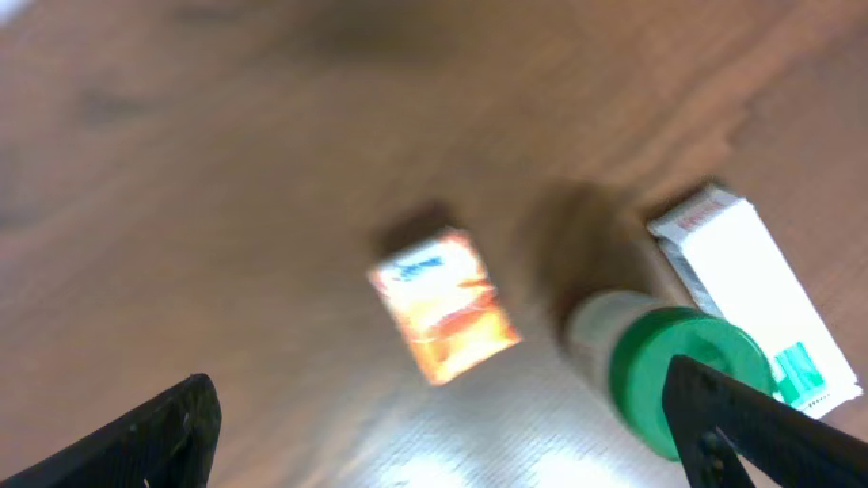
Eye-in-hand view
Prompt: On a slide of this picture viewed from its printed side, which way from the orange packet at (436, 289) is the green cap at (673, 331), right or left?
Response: right

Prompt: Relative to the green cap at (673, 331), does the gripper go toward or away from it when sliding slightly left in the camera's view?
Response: away from

